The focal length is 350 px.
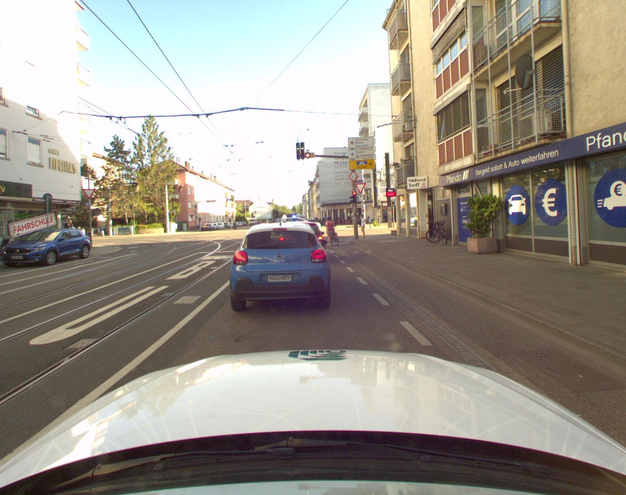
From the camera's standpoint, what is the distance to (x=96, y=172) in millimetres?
64785

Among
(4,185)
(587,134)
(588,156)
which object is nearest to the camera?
(587,134)

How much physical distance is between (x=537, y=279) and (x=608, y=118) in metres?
3.68

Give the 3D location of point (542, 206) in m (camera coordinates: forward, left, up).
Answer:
(9.50, -6.24, 1.13)

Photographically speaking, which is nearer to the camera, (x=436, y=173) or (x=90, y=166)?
(x=436, y=173)

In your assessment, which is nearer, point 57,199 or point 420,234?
point 420,234

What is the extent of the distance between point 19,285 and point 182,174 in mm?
63558

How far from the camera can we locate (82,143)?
25467 mm

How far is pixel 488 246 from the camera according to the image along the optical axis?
11313mm

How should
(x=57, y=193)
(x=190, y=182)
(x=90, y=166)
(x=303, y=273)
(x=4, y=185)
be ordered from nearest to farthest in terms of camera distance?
(x=303, y=273) < (x=4, y=185) < (x=57, y=193) < (x=90, y=166) < (x=190, y=182)

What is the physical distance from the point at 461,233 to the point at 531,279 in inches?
297

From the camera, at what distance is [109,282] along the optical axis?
9.54 m

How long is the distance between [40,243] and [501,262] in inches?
694

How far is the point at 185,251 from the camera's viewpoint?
18.7 metres

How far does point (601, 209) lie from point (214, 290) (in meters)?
8.67

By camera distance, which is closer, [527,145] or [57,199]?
[527,145]

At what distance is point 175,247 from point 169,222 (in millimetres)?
42173

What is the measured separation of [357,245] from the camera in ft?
62.0

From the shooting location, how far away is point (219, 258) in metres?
14.8

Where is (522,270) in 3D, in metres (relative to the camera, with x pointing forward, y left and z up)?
(8.08, -4.77, -0.48)

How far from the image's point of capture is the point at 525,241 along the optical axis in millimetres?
10354

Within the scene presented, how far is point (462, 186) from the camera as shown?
573 inches

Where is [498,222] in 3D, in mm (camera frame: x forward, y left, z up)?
(11480, -6080, 833)
